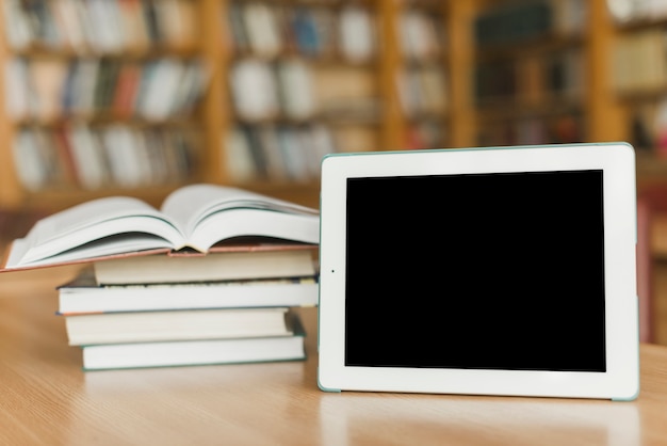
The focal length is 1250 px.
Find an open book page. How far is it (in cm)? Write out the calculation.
Location: (96, 229)
Edge pixels: (15, 242), (173, 223)
Size in the image = sqrt((173 - 15)**2 + (242 - 223)**2) = 159 px
Real size ~ 13.1 cm
Distance from the camera = focal length * real size / size in the image = 1250 * 13.1 / 159 = 103.0 cm
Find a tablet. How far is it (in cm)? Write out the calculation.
Location: (481, 271)
Edge pixels: (321, 271), (634, 271)
Size in the image = 634 - 321 = 313 px
Real size ~ 24.2 cm
Distance from the camera = focal length * real size / size in the image = 1250 * 24.2 / 313 = 96.6 cm
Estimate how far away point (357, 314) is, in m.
0.975
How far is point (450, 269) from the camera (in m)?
0.970
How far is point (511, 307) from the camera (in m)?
0.956
